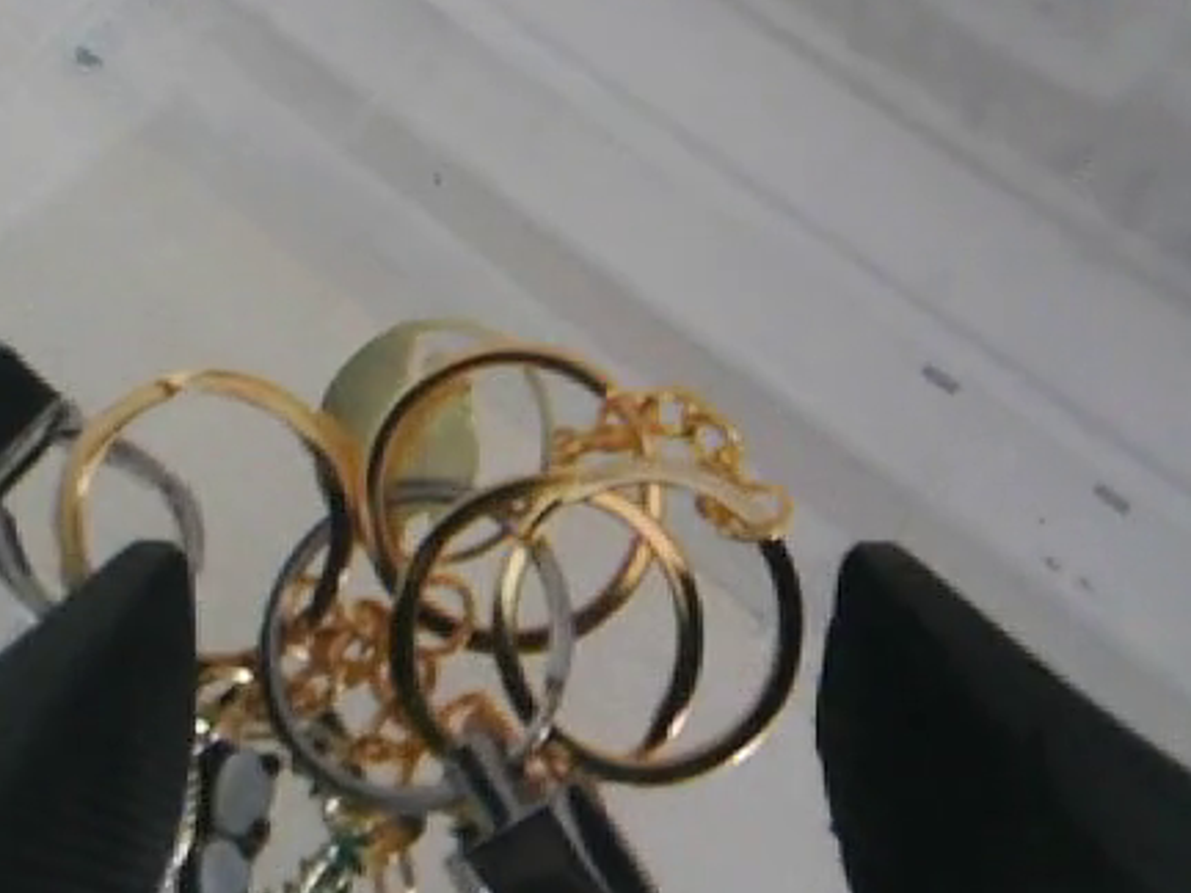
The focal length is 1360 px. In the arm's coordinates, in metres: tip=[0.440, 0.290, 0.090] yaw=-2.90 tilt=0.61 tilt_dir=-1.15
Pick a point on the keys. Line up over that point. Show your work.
Keys: at (489, 599)
Where the gripper would land: (565, 635)
Gap right in the picture ~ -0.010 m
Gap up in the picture ~ 0.004 m
Picture right, in the arm's axes = (cos(yaw), sin(yaw)) = (cos(-2.90), sin(-2.90)) = (-0.971, -0.239)
Picture up, in the arm's axes = (-sin(yaw), cos(yaw)) = (0.239, -0.971)
Move = gap right * picture right + gap up * picture up = -0.010 * (-0.971, -0.239) + 0.004 * (0.239, -0.971) = (0.011, -0.001) m
New position = tip + move = (0.440, 0.290) + (0.011, -0.001) = (0.451, 0.289) m
Distance to move = sqrt(0.011**2 + (-0.001)**2) = 0.011 m
Already lined up (within 0.02 m)? 0.011 < 0.02, so yes
